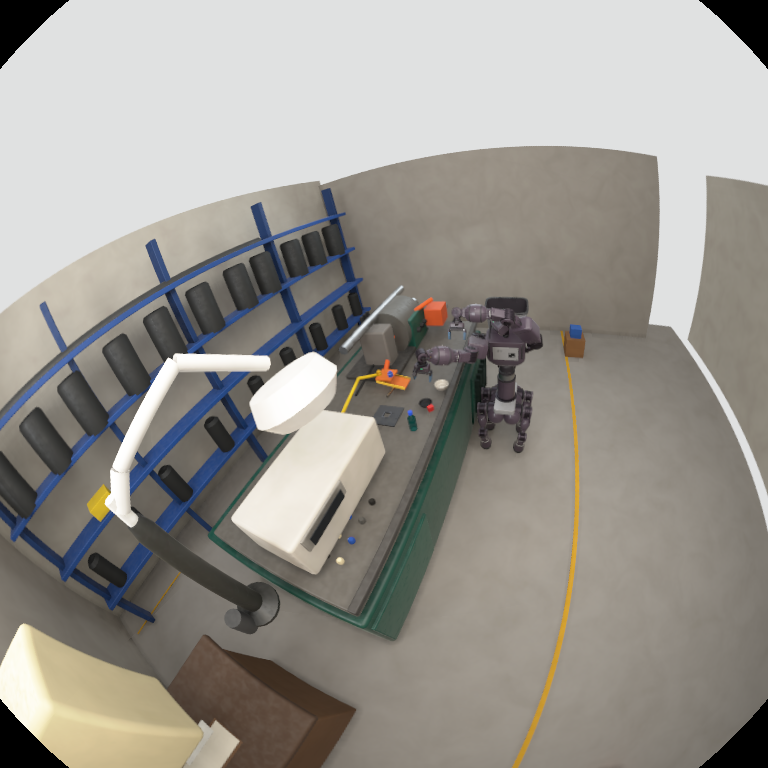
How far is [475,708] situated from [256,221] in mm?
4862

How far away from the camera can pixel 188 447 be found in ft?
9.329

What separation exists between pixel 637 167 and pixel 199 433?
6601 mm

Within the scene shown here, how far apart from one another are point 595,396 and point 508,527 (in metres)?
2.024

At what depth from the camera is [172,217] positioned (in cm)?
231.2

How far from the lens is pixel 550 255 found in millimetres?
3649

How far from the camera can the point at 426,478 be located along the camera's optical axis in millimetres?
1810

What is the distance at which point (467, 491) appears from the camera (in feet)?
8.239

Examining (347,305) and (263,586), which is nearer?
(263,586)

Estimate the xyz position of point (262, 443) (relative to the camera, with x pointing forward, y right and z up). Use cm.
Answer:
(368.6, -160.7, -78.7)

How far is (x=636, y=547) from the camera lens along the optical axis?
1.533m

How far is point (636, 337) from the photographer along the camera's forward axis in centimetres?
364.1

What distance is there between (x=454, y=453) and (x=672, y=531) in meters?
2.181

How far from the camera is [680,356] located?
299.2 cm

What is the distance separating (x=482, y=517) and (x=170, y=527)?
2814mm

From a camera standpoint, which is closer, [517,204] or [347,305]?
[517,204]

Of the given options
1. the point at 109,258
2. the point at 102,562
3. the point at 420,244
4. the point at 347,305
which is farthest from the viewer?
the point at 347,305

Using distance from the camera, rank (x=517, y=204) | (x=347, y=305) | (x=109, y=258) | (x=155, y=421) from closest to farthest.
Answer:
(x=109, y=258) < (x=155, y=421) < (x=517, y=204) < (x=347, y=305)

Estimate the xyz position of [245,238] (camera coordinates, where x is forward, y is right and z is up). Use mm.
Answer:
(3279, -1795, 1885)

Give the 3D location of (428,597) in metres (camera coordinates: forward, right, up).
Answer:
(1.811, 0.330, -1.582)

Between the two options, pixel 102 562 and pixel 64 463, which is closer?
pixel 64 463

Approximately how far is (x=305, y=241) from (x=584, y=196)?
3924mm

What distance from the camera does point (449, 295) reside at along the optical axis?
477.0 cm
